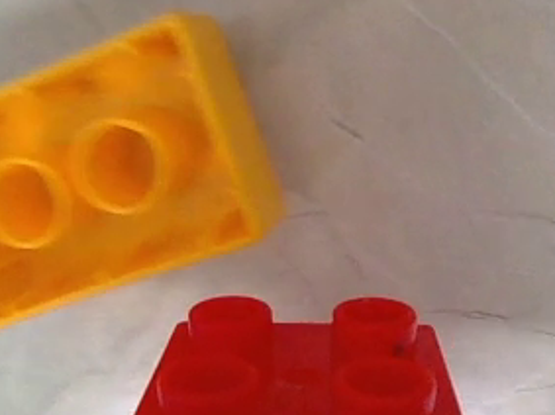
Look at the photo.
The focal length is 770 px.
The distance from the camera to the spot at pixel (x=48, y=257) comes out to 11.3 cm.
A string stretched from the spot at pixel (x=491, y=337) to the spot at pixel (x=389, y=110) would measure 4.0 cm.
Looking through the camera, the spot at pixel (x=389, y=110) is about 11.9 cm away.
